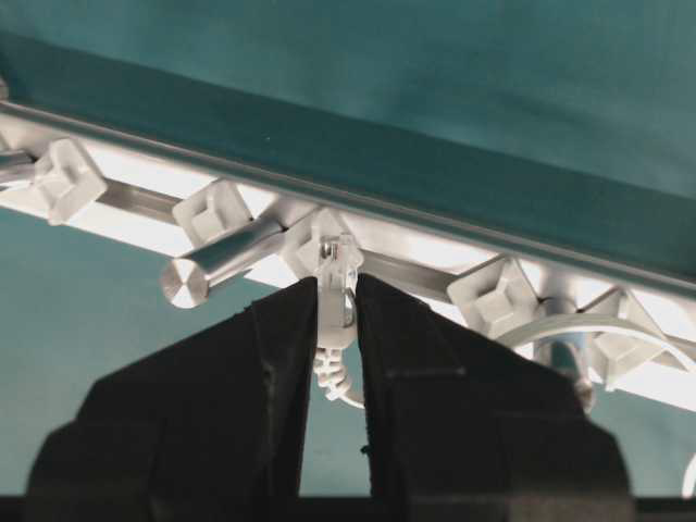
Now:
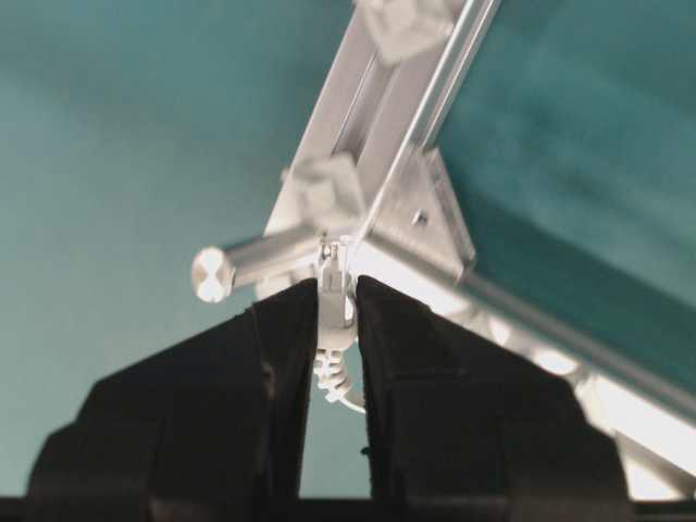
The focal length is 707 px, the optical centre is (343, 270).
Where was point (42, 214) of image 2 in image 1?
out of view
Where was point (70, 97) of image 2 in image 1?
out of view
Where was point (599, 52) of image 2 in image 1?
out of view
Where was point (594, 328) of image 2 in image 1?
[118, 120]
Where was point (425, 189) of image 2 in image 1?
out of view
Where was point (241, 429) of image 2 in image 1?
on the gripper
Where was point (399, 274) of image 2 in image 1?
out of view
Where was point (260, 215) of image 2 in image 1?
out of view
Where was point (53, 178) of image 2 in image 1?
out of view
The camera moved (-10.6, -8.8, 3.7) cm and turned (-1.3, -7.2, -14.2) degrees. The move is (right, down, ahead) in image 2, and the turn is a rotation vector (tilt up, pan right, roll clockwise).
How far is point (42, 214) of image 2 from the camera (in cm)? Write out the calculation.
Match in image 1: out of view, so can't triangulate
Depth ≈ 29.9 cm
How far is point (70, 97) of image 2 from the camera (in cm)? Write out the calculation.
Match in image 1: out of view, so can't triangulate
Depth ≈ 28.4 cm
